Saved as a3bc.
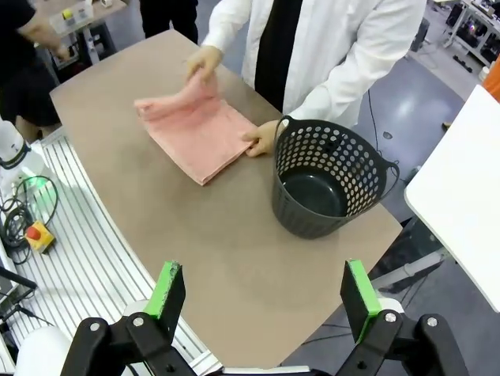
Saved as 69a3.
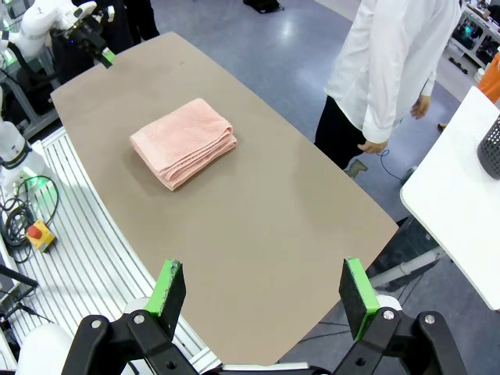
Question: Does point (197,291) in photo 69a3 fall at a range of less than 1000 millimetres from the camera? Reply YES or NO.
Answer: YES

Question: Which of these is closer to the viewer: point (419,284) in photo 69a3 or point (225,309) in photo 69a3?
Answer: point (225,309) in photo 69a3

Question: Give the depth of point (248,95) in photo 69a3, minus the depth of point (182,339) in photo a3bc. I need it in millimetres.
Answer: 240

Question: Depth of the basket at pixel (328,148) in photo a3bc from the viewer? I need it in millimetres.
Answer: 684

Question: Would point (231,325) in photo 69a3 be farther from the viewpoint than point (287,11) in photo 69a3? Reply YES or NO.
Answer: NO

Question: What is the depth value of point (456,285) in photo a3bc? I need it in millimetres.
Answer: 1550

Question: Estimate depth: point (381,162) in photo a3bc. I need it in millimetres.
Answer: 577

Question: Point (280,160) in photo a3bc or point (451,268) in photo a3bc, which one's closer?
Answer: point (280,160) in photo a3bc

